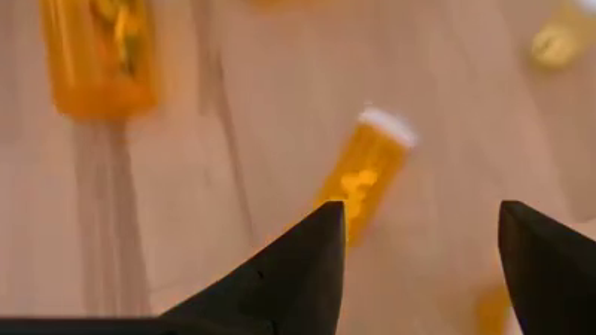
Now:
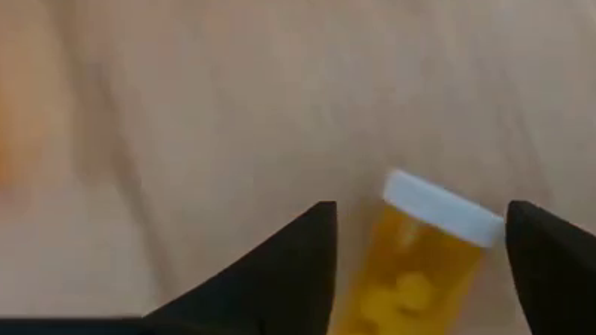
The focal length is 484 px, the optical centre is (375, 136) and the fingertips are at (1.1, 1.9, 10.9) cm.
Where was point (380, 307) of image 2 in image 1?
[349, 185]
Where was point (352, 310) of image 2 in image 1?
[335, 182]
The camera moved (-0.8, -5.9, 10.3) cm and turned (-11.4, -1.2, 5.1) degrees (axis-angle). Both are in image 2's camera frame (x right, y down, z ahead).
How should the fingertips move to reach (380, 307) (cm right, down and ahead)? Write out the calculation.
Match in image 1: (349, 185)
Lens distortion: small
Corrected for the turn = (349, 185) rotated by (11.4, 1.2, -5.1) degrees = (359, 90)
Shift in y = 90 − 307 = -217 px
Pixels from centre = 90 − 136 = -46 px
Depth = (focal length × move down − pixels from centre × move ahead) ÷ shift = (484 × (-5.9) − (-46) × 10.3) ÷ (-217) = (-2855.6 − (-473.8)) ÷ (-217) = -2381.8 ÷ (-217) = 11.0 cm
Right of the camera = (x − centre x) × depth ÷ focal length = (380 − 375) × 11.0 ÷ 484 = 0.1 cm
Down from the camera = (y − centre y) × depth ÷ focal length = (307 − 136) × 11.0 ÷ 484 = 3.9 cm
From the fingertips = (right, down, depth) − fingertips = (0.1, 3.9, 11.0) − (1.1, 1.9, 10.9) = (-1.0, 2.0, 0.1) cm
Would closing now pinch that exact spot? no
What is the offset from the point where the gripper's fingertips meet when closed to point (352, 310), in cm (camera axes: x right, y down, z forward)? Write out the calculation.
Match in image 1: (335, 182)
Lens distortion: small
Corrected for the turn = (335, 182) rotated by (11.4, 1.2, -5.1) degrees = (345, 88)
Shift in y = 88 − 310 = -222 px
Pixels from centre = 88 − 136 = -48 px
Depth = (focal length × move down − pixels from centre × move ahead) ÷ shift = (484 × (-5.9) − (-48) × 10.3) ÷ (-222) = (-2855.6 − (-494.4)) ÷ (-222) = -2361.2 ÷ (-222) = 10.6 cm
Right of the camera = (x − centre x) × depth ÷ focal length = (352 − 375) × 10.6 ÷ 484 = -0.5 cm
Down from the camera = (y − centre y) × depth ÷ focal length = (310 − 136) × 10.6 ÷ 484 = 3.8 cm
From the fingertips = (right, down, depth) − fingertips = (-0.5, 3.8, 10.6) − (1.1, 1.9, 10.9) = (-1.6, 1.9, -0.3) cm
Would closing now pinch that exact spot? no
